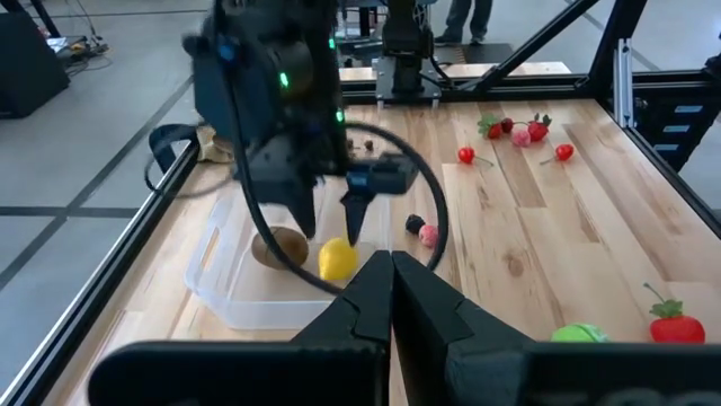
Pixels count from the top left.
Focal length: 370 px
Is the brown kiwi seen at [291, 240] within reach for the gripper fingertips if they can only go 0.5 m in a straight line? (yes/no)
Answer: yes
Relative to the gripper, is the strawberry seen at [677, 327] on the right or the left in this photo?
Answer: right
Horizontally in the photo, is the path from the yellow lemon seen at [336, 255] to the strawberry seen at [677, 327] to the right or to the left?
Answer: right
